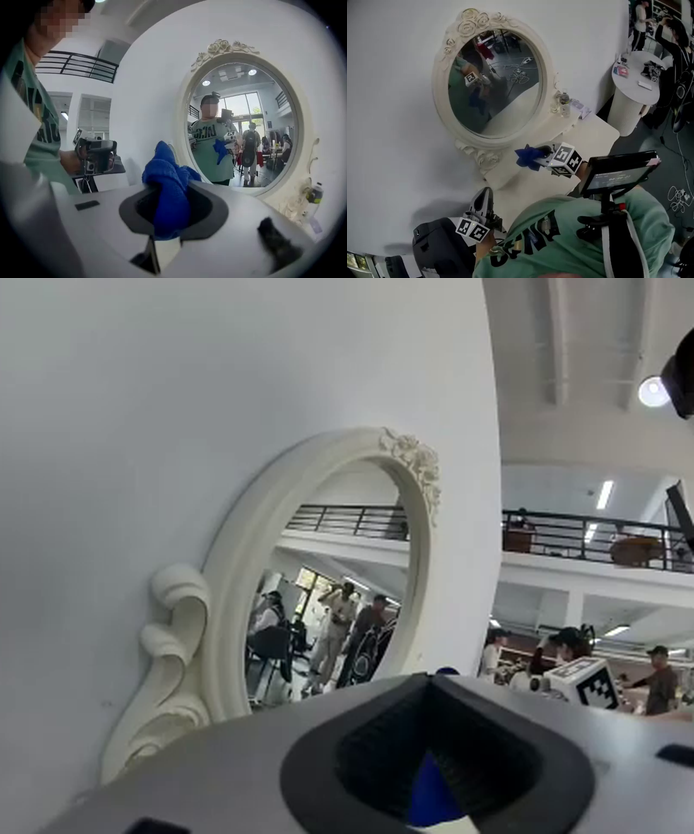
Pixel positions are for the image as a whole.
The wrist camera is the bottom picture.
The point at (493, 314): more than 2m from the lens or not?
yes

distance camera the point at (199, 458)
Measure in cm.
The point at (199, 458) sits about 27.3cm away.

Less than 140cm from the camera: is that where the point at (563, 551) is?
no

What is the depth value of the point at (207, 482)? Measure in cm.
Estimated at 28.5cm.

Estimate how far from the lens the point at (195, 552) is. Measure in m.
Roughly 0.287m from the viewpoint.

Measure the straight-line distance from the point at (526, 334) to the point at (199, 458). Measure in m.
Just about 5.657m.

